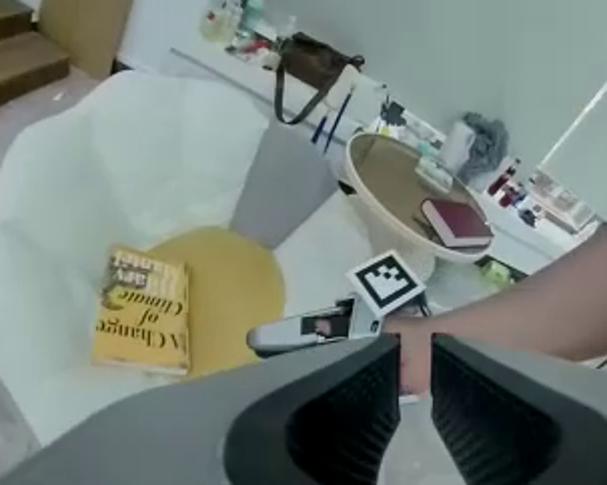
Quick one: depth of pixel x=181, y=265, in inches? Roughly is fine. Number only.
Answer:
27
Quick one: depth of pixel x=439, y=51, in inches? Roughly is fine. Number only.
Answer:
41
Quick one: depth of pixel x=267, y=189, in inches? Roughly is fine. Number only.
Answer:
33
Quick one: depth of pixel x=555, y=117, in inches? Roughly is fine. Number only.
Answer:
40
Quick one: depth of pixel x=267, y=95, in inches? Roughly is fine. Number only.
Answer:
47
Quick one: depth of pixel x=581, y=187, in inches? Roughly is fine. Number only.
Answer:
46
